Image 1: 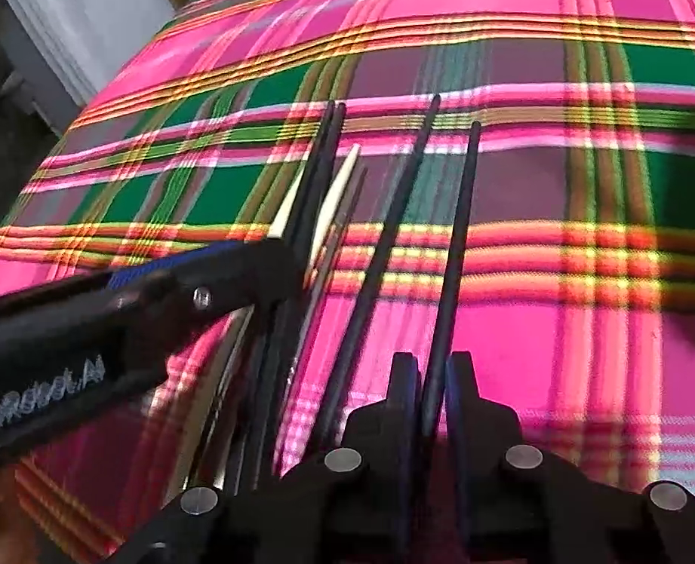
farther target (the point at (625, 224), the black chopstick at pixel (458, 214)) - The black chopstick at pixel (458, 214).
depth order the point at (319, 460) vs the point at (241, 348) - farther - The point at (241, 348).
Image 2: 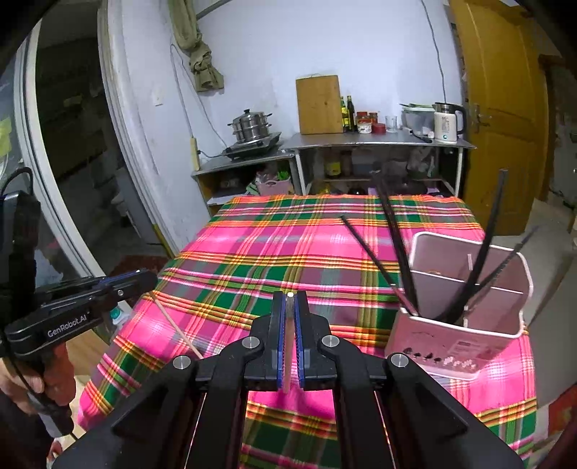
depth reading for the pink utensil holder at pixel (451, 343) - 15.9 cm.
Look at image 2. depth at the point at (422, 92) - 108.3 cm.
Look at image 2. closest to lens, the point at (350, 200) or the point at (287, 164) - The point at (350, 200).
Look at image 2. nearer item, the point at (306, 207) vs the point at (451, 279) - The point at (451, 279).
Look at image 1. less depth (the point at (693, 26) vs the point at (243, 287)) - The point at (243, 287).
